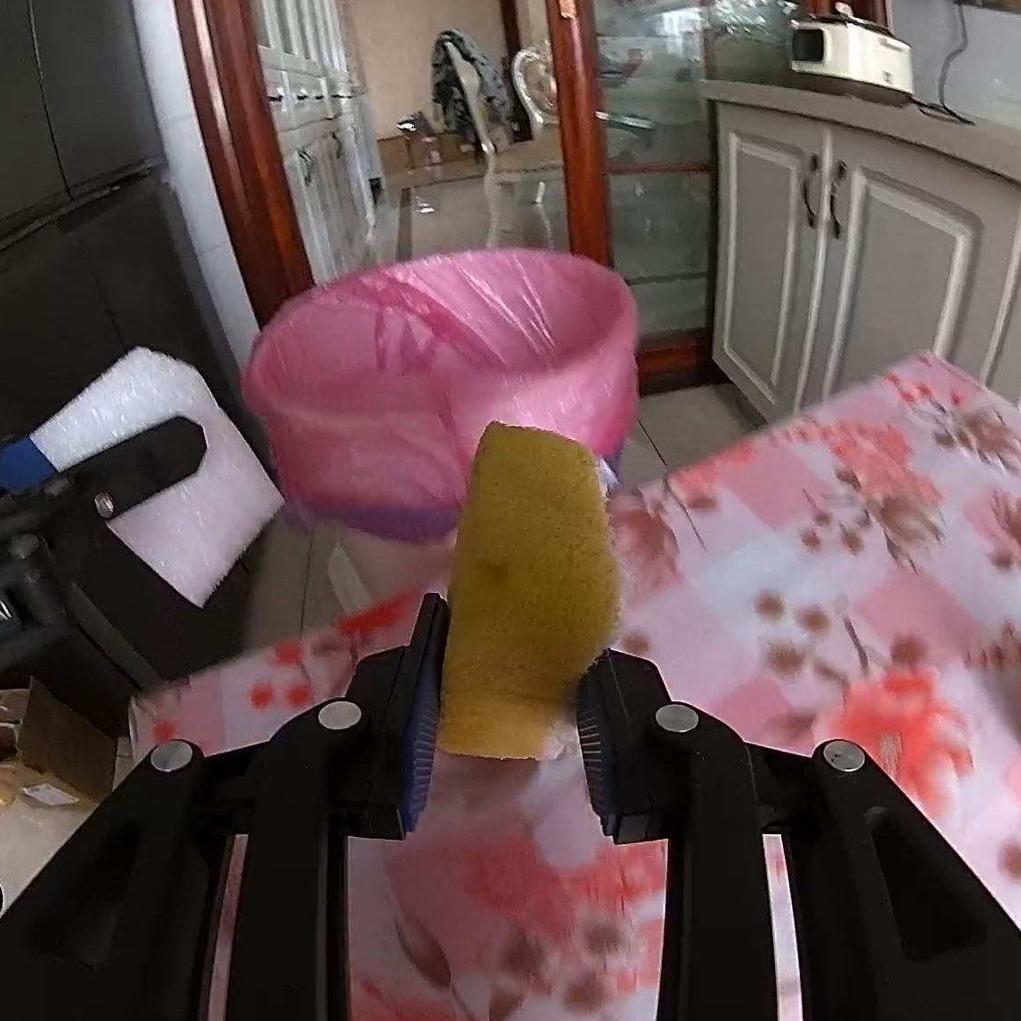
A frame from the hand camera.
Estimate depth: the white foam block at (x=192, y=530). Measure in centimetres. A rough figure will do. approx. 14 cm
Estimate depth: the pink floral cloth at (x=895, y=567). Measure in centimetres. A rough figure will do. approx. 22 cm
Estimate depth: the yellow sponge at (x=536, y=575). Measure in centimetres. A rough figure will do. approx. 10 cm
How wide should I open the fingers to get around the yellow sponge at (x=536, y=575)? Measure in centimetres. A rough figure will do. approx. 3 cm
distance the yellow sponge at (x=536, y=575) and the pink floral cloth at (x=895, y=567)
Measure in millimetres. approx. 230 mm
